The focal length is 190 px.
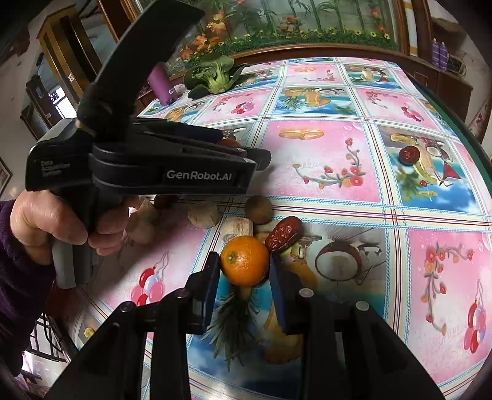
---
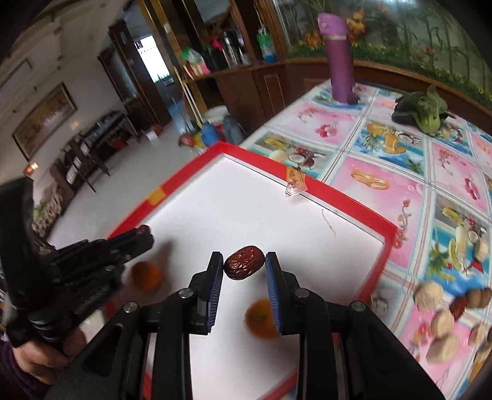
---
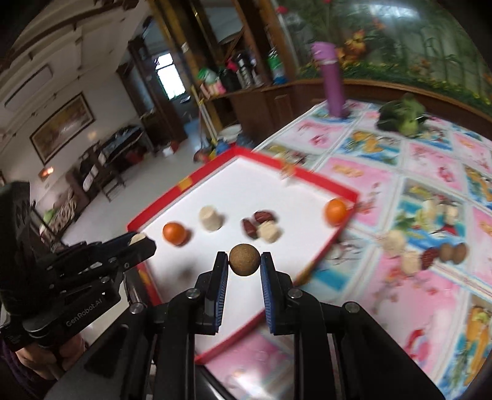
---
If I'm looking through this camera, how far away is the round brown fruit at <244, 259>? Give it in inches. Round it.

Maybe 4 in.

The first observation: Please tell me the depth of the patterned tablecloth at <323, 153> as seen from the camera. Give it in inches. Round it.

It's about 7 in away.

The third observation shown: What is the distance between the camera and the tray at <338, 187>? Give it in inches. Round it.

Depth: 8 in.

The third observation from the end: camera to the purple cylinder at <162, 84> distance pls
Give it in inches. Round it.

The camera is 17 in from the purple cylinder at <162, 84>.

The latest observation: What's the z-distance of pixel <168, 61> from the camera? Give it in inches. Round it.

About 151 in from the camera.

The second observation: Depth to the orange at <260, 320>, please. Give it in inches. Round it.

4 in from the camera.

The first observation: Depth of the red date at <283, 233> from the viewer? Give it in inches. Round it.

Its depth is about 5 in.

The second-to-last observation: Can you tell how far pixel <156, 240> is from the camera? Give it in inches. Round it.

8 in from the camera.

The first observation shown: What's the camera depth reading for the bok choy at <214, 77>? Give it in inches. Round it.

About 13 in.

